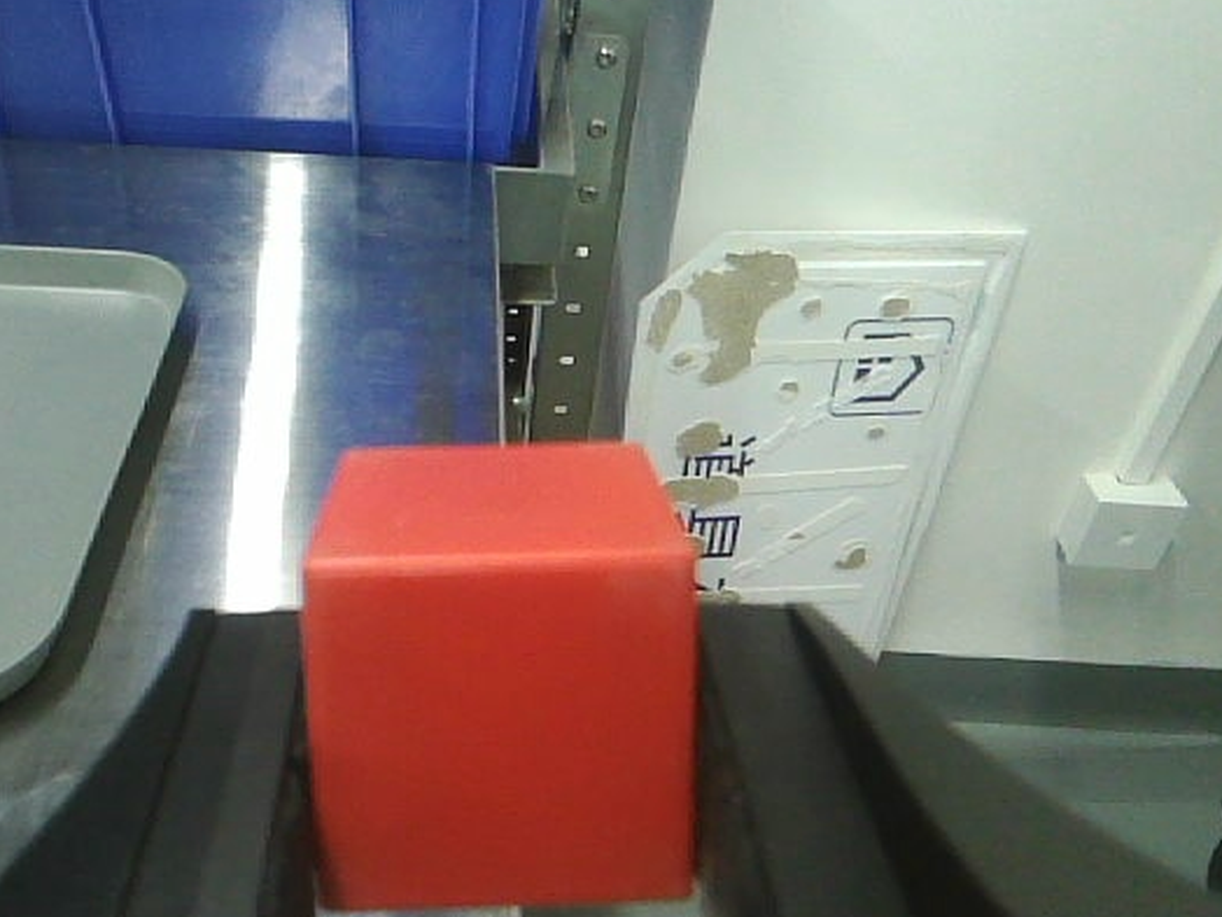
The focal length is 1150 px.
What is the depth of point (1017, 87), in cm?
87.4
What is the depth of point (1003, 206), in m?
0.933
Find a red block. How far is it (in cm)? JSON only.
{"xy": [502, 610], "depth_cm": 9.6}
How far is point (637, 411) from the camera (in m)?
0.991
